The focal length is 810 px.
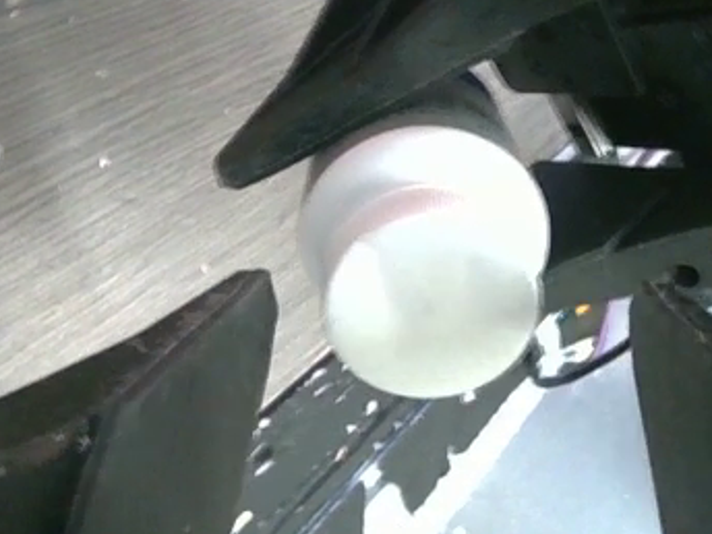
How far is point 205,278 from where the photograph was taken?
0.349m

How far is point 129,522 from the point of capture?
0.088m

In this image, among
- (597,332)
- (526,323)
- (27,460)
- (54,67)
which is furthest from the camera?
(597,332)

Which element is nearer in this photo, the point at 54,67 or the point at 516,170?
the point at 516,170

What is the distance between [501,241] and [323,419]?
0.270 metres

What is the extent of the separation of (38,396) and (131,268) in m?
0.238

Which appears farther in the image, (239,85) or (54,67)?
(239,85)

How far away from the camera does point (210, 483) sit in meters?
0.117

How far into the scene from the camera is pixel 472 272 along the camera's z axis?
0.139 metres

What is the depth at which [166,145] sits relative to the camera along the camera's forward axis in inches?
13.12

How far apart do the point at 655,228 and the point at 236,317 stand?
0.096 metres

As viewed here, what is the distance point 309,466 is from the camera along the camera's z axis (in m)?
0.391

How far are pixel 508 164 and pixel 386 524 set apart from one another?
1.017ft

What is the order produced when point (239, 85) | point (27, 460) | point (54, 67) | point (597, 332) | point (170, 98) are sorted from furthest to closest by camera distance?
point (597, 332)
point (239, 85)
point (170, 98)
point (54, 67)
point (27, 460)

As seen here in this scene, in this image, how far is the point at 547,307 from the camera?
188 mm

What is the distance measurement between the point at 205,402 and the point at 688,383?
65mm

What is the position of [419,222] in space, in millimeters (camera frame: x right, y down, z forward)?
(11, -8, 136)

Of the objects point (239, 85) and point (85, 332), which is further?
point (239, 85)

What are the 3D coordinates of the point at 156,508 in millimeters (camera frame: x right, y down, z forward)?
(-22, 27, 96)

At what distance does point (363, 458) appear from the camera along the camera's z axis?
414 millimetres

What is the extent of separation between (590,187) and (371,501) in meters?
0.263

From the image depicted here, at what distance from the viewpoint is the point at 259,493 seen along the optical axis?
0.372 m

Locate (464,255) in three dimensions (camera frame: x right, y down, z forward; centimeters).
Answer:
(1.9, -0.2, 13.7)
